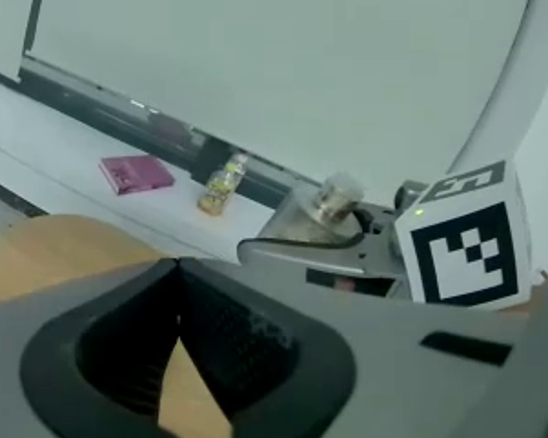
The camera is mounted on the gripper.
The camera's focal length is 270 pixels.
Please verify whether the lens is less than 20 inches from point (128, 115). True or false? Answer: false
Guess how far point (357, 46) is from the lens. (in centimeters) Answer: The depth is 76.9 centimeters.
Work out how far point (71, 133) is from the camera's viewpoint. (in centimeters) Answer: It's about 80.2 centimeters away.
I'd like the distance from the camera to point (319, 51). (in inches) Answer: It's roughly 30.0 inches from the lens.
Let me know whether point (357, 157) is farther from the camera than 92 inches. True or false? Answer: false
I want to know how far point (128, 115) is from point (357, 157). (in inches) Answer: Around 36.6 inches, point to point.
